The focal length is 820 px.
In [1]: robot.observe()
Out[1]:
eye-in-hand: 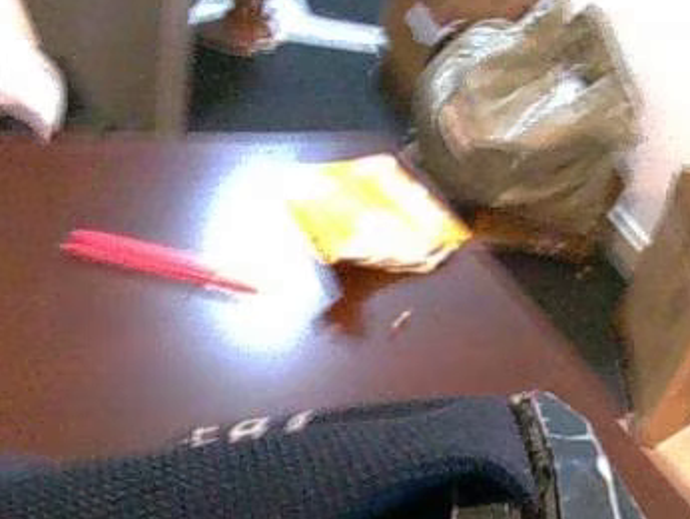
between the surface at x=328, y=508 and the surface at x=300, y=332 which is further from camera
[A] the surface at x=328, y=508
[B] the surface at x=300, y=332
B
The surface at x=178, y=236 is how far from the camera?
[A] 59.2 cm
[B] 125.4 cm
A
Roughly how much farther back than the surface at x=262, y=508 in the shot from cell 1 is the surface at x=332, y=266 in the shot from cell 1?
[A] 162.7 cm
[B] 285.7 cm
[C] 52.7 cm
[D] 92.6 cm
C
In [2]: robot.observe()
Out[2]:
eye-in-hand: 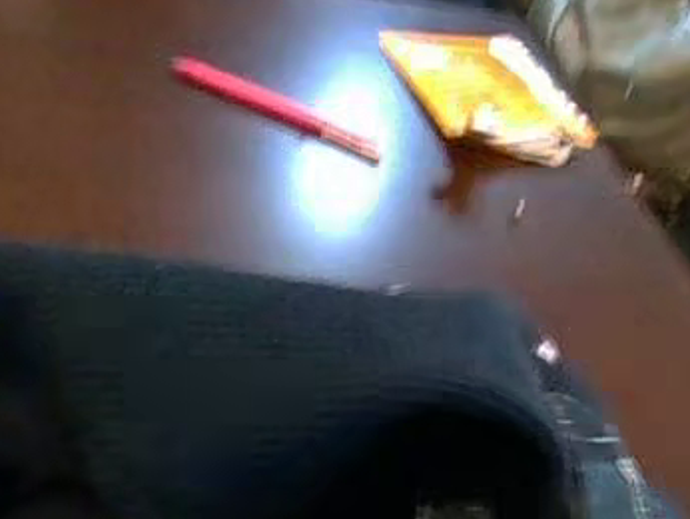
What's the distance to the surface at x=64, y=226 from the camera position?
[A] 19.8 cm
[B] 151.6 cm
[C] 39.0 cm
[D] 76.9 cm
C
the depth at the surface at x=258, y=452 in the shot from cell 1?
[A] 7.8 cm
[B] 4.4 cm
A
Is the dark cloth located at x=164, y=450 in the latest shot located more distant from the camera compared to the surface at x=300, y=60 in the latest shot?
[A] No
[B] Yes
A
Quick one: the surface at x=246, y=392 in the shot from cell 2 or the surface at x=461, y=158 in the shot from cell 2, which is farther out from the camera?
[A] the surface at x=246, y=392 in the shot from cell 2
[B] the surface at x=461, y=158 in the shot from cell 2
B
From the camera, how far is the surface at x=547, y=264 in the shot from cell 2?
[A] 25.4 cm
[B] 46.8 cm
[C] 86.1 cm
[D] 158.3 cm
B
